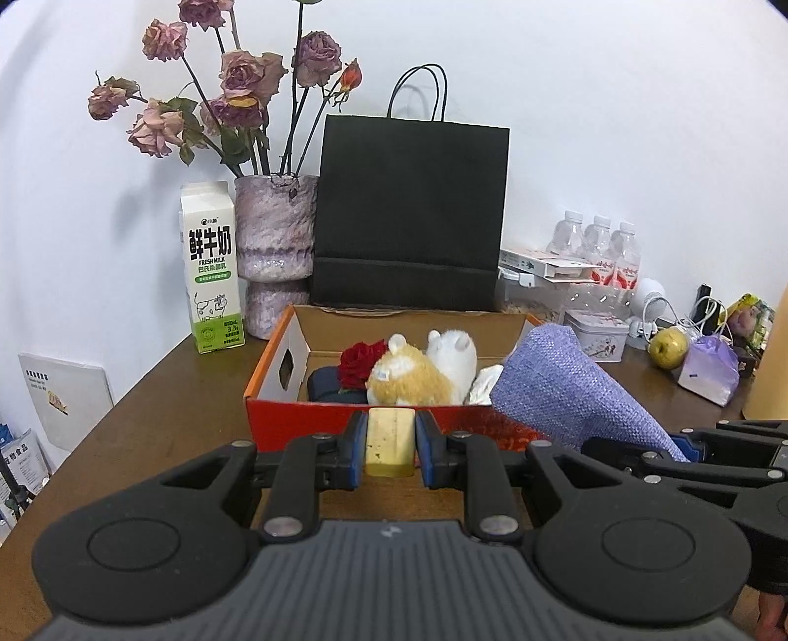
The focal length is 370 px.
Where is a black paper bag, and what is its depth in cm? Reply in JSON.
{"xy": [411, 211], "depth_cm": 47.5}
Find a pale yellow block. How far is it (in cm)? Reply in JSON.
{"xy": [389, 439], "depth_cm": 13.4}
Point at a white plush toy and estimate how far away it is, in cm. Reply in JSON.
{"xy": [455, 357], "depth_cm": 34.1}
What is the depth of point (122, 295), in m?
0.617
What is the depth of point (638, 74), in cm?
46.3
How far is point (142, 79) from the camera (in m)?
0.459
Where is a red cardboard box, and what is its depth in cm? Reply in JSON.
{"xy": [295, 419], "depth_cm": 26.4}
